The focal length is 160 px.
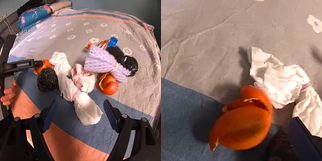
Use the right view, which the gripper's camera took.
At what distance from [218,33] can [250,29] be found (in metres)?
0.051

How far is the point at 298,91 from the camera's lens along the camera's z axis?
17.7cm

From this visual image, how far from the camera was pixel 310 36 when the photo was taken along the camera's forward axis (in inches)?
10.49

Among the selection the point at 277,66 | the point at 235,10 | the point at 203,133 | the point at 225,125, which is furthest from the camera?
the point at 235,10

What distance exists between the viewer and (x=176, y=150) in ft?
0.421

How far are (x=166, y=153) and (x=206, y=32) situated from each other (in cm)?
15.2

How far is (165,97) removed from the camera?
0.480 ft

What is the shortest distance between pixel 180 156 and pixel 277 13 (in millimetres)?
260

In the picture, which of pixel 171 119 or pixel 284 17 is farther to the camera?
pixel 284 17

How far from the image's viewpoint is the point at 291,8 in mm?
286

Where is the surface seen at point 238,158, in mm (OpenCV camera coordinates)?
(-1, 76, 146)

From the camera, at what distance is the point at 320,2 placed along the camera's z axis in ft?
1.103

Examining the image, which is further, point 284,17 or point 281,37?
point 284,17

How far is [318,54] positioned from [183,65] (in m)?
0.214

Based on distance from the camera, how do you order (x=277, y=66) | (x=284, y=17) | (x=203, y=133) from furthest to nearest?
1. (x=284, y=17)
2. (x=277, y=66)
3. (x=203, y=133)

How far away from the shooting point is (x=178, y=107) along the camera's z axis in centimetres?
14.8

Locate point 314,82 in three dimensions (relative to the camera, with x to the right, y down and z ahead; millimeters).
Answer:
(107, 3, 221)

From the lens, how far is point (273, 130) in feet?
0.556

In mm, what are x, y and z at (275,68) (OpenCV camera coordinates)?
(38, -13, 179)

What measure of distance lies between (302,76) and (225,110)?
0.098 meters

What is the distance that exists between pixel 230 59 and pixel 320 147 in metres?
0.143

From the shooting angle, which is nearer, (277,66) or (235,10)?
(277,66)

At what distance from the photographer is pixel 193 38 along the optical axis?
0.190 metres
